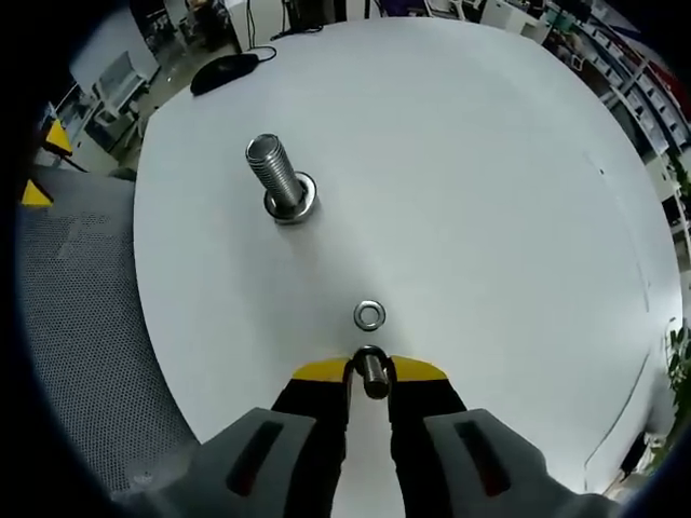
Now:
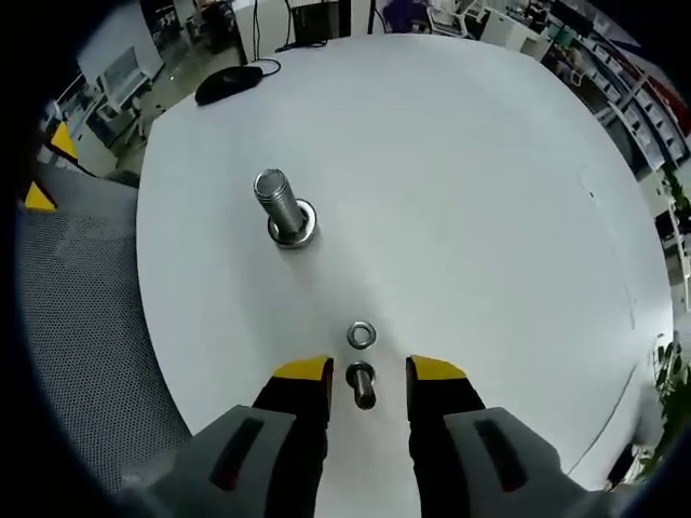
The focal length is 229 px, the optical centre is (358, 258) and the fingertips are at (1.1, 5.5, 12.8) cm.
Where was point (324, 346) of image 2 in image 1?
[329, 332]
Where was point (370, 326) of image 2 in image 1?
[379, 305]
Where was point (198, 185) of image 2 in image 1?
[194, 170]
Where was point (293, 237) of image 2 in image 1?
[291, 212]
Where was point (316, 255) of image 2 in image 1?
[318, 229]
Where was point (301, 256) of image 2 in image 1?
[302, 231]
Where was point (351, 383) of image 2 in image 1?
[360, 371]
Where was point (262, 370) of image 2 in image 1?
[265, 360]
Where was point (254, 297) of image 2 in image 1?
[252, 279]
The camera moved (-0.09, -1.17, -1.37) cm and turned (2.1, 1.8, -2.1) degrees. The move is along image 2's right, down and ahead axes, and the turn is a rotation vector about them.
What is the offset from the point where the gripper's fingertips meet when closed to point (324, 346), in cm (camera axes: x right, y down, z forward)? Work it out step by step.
In image 1: (329, 332)
Lens distortion: small
With the camera's turn undone = (329, 332) rotated by (-2.1, -1.8, 2.1) degrees = (318, 340)
Disparity in x = 318 - 324 = -6 px, too small to triangulate
Depth by eye ~ 14.9 cm
Right of the camera ~ -2.4 cm
Down from the camera ~ 6.2 cm
From the fingertips = (right, down, depth) - fingertips = (-2.4, 6.2, 14.9) - (1.1, 5.5, 12.8) = (-3.5, 0.7, 2.1) cm
If I closed now, would that point be between the fingertips? no
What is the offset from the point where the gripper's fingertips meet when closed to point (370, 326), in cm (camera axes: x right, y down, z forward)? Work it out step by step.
In image 1: (379, 305)
Lens distortion: too large to triangulate
Depth by eye ~ 15.4 cm
Right of the camera = (x - centre x) * depth / focal length = (370 - 358) * 15.4 / 229 = 0.8 cm
Down from the camera = (y - centre y) * depth / focal length = (326 - 258) * 15.4 / 229 = 4.6 cm
From the fingertips = (right, down, depth) - fingertips = (0.8, 4.6, 15.4) - (1.1, 5.5, 12.8) = (-0.3, -0.9, 2.6) cm
If I closed now, would that point be between the fingertips? no
